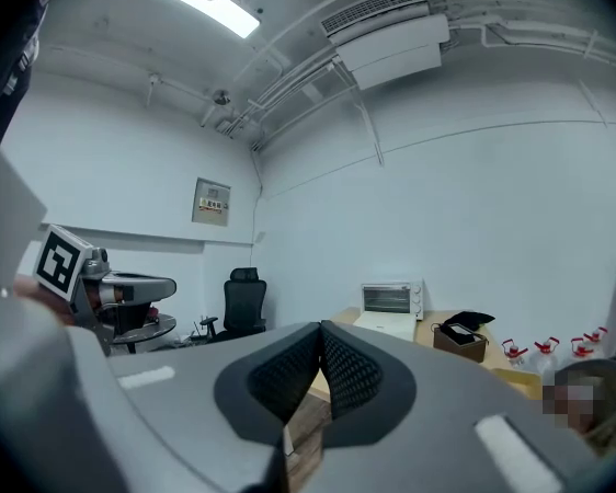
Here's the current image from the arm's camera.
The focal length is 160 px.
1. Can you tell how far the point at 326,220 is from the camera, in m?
1.65 m
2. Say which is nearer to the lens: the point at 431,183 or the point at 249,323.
the point at 431,183
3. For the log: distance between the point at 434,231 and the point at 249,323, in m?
1.95 m
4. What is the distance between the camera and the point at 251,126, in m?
1.93 m
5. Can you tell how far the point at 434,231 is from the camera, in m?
1.03 m
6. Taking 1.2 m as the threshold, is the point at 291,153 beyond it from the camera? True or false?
true
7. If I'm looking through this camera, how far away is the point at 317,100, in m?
1.65 m
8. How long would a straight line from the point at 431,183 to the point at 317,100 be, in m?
1.70 m
